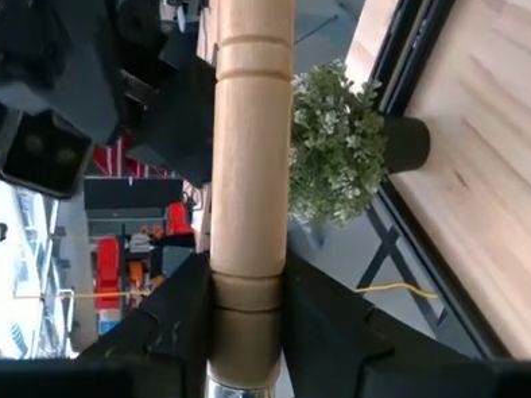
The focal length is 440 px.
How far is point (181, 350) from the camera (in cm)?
6.3
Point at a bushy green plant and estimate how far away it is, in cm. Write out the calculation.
Position in the image: (337, 131)
Edge pixels: (338, 61), (338, 223)
Size in the image = 223 − 61 = 162 px
Actual size ≈ 17.9 cm
Depth = focal length × actual size / size in the image = 440 × 17.9 / 162 = 48.6 cm
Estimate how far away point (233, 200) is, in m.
0.09
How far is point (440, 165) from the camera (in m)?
0.50
